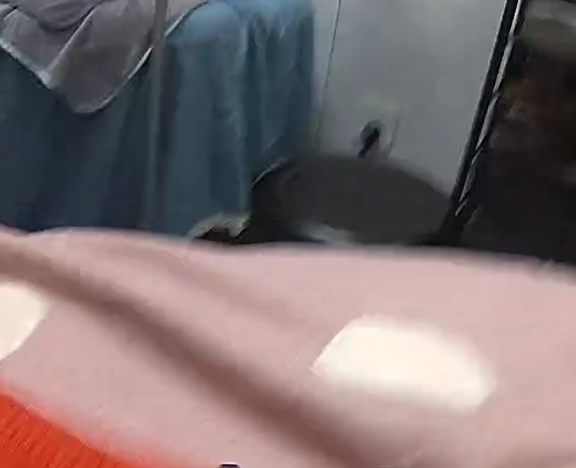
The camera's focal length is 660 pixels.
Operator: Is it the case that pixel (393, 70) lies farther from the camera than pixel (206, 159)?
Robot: Yes
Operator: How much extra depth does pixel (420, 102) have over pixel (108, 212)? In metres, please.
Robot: Roughly 0.425 m
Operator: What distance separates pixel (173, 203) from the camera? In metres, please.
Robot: Roughly 0.879 m
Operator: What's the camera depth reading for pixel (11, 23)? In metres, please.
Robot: Roughly 0.716 m
